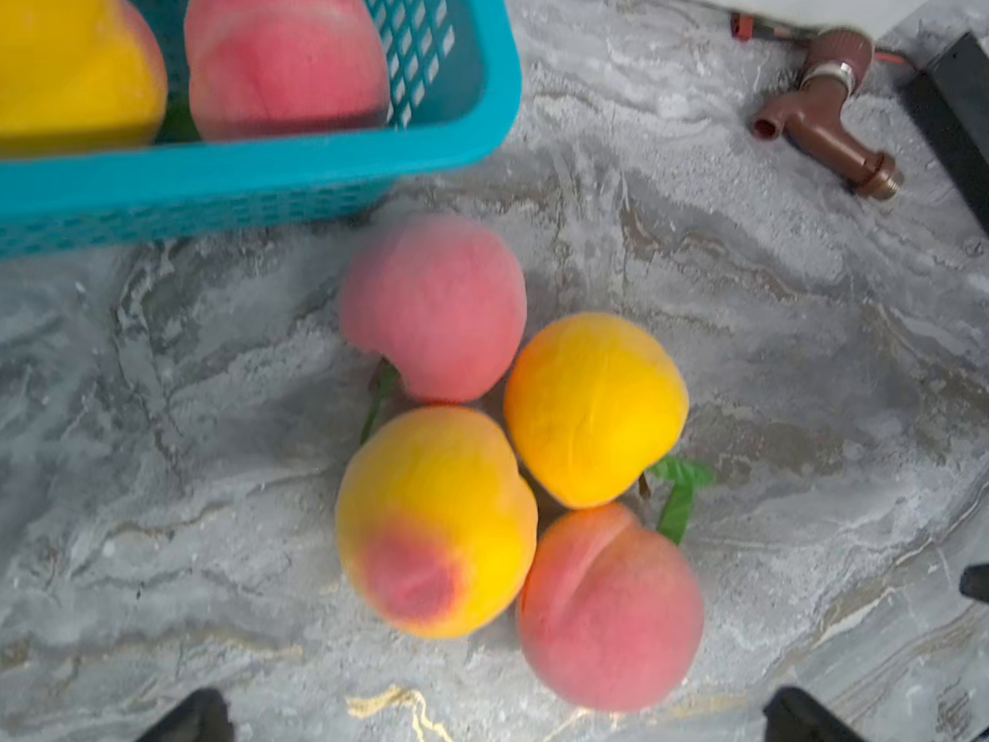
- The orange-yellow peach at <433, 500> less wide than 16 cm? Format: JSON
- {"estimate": true}
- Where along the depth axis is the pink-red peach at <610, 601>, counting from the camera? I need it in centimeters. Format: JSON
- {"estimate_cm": 20.6}
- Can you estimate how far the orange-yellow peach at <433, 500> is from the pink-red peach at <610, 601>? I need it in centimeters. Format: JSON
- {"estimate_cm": 7.5}
